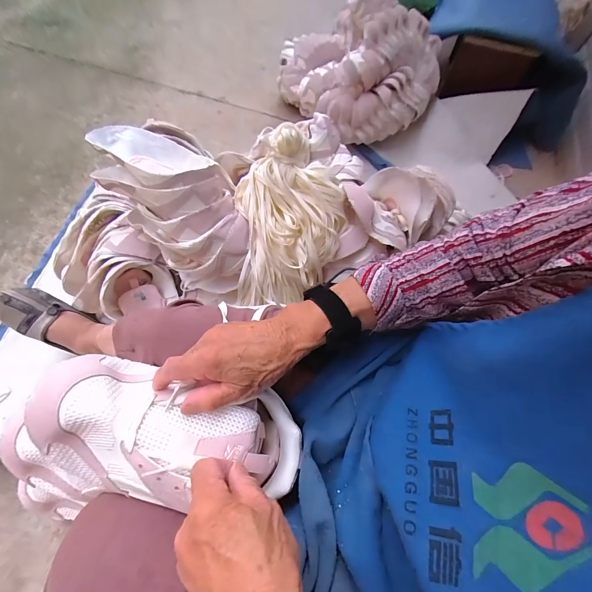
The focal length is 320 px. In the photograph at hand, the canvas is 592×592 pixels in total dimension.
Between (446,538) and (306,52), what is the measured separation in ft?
4.805

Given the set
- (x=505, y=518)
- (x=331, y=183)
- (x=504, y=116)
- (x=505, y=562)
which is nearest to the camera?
(x=505, y=562)

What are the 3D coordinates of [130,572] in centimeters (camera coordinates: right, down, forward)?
(-12.4, 20.8, 23.7)

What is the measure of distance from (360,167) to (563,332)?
789 millimetres

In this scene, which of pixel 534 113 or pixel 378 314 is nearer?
pixel 378 314

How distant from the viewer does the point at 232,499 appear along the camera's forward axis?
20.6cm

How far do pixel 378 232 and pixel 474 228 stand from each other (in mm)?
287

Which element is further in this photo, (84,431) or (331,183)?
(331,183)

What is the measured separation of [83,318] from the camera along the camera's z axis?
65.3cm

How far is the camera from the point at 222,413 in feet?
0.952

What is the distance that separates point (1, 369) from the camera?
66.5 cm

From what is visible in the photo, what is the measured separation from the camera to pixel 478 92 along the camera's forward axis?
109.0 centimetres

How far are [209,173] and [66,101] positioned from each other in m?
1.099

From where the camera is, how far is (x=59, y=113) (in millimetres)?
1150

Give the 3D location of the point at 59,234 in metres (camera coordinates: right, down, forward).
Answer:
(-0.648, -0.168, 0.864)

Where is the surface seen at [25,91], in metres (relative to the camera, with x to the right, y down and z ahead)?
(-0.977, -0.738, 1.140)

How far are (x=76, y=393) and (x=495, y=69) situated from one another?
4.680 feet

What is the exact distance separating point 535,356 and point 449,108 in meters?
1.226

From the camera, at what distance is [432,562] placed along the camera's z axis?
0.637 ft

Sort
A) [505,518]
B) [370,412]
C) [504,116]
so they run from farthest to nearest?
[504,116] → [370,412] → [505,518]

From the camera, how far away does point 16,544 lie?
55.6cm

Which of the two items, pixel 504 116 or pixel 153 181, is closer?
pixel 153 181

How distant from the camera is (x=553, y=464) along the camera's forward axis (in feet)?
0.592
